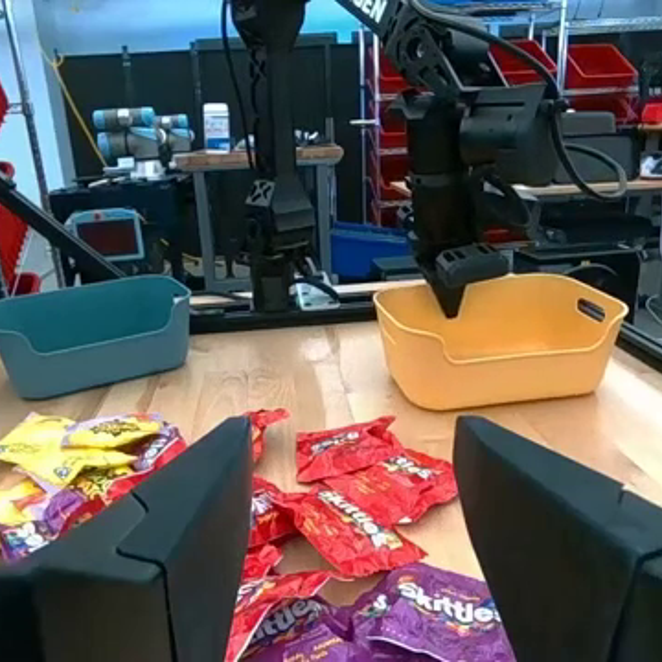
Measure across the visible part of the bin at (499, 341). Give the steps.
Physical size: about 19.6 cm
Opposite edges: (384, 354), (620, 326)
Size in the image = sqrt((620 - 384)^2 + (354 - 326)^2) = 238 px
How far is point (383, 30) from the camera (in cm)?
52.0
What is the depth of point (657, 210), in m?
2.810
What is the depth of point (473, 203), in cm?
54.0
